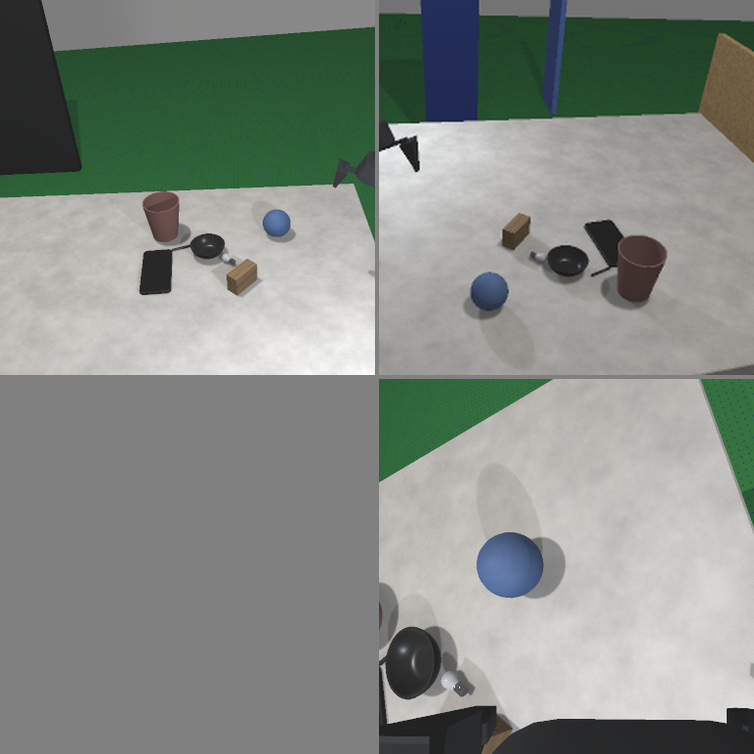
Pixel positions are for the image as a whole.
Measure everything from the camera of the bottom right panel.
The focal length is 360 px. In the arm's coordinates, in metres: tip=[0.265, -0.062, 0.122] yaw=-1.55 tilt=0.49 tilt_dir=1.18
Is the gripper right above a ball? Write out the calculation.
Ball: at (510, 564)
Spot straight below the gripper: (697, 669)
Gap right in the picture ≈ -0.153 m
Gap up in the picture ≈ 0.092 m
Picture right, in the arm's axes = (cos(yaw), sin(yaw)) = (cos(-1.55), sin(-1.55)) = (0.021, -1.000)
Picture up, in the arm's axes = (-sin(yaw), cos(yaw)) = (1.000, 0.021)
Move = gap right × picture right + gap up × picture up = -0.153 × (0.021, -1.000) + 0.092 × (1.000, 0.021) = (0.089, 0.155) m
New position = tip + move = (0.265, -0.062) + (0.089, 0.155) = (0.354, 0.093) m
Length of the move = √(0.089² + 0.155²) = 0.179 m
Lined up (within 0.02 m)? 0.179 ≥ 0.02, so no
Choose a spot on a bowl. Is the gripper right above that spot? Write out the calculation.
Bowl: at (412, 662)
Spot straight below the gripper: (697, 669)
Gap right in the picture ≈ -0.340 m
Gap up in the picture ≈ -0.008 m
Picture right, in the arm's axes = (cos(yaw), sin(yaw)) = (cos(-1.55), sin(-1.55)) = (0.021, -1.000)
Picture up, in the arm's axes = (-sin(yaw), cos(yaw)) = (1.000, 0.021)
Move = gap right × picture right + gap up × picture up = -0.340 × (0.021, -1.000) + (-0.008) × (1.000, 0.021) = (-0.015, 0.340) m
New position = tip + move = (0.265, -0.062) + (-0.015, 0.340) = (0.250, 0.278) m
Length of the move = √((-0.015)² + 0.340²) = 0.340 m
Lined up (within 0.02 m)? 0.340 ≥ 0.02, so no
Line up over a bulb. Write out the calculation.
Bulb: at (454, 683)
Spot straight below the gripper: (697, 669)
Gap right in the picture ≈ -0.258 m
Gap up in the picture ≈ -0.026 m
Picture right, in the arm's axes = (cos(yaw), sin(yaw)) = (cos(-1.55), sin(-1.55)) = (0.021, -1.000)
Picture up, in the arm's axes = (-sin(yaw), cos(yaw)) = (1.000, 0.021)
Move = gap right × picture right + gap up × picture up = -0.258 × (0.021, -1.000) + (-0.026) × (1.000, 0.021) = (-0.031, 0.257) m
New position = tip + move = (0.265, -0.062) + (-0.031, 0.257) = (0.234, 0.195) m
Length of the move = √((-0.031)² + 0.257²) = 0.259 m
Lined up before moving (within 0.02 m)? 0.259 ≥ 0.02, so no
